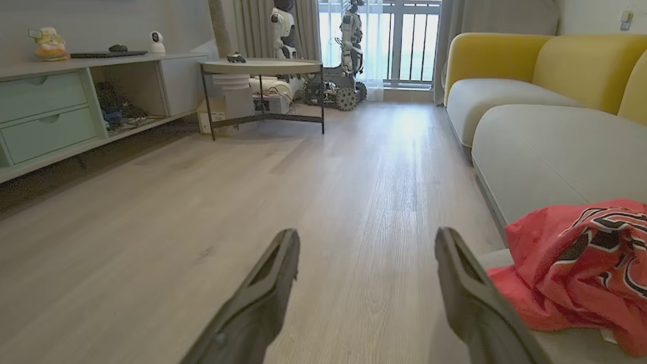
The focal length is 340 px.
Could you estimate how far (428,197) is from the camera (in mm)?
1413

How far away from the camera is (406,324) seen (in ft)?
2.583

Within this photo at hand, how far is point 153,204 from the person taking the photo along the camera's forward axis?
1470mm

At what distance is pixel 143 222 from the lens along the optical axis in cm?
132.4

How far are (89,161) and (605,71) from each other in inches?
105.13

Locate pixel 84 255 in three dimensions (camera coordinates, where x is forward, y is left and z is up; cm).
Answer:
(114.1, 73.7, -22.9)

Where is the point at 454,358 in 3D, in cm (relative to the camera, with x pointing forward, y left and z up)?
(36.4, -14.5, -19.6)

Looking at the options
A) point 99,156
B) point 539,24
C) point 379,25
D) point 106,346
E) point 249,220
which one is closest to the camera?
point 106,346

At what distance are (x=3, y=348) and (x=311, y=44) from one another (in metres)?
3.259

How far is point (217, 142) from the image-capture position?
2.274 m

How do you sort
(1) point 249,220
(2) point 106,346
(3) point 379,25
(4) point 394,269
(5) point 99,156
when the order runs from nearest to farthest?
1. (2) point 106,346
2. (4) point 394,269
3. (1) point 249,220
4. (5) point 99,156
5. (3) point 379,25

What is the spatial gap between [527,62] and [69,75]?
108.37 inches

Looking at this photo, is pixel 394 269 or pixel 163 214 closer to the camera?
pixel 394 269

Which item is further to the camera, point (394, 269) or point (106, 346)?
point (394, 269)

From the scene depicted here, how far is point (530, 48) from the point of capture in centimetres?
236.6

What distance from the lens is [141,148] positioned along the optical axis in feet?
7.202

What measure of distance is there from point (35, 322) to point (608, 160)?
141.9 cm

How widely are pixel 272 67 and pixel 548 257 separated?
1956 mm

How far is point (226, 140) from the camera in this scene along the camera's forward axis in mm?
2302

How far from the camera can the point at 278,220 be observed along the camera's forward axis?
128.1cm

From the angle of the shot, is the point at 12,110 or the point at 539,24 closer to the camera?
the point at 12,110

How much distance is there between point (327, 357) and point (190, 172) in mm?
1331

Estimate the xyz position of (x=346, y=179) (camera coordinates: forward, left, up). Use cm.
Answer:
(162.8, -10.8, 0.9)
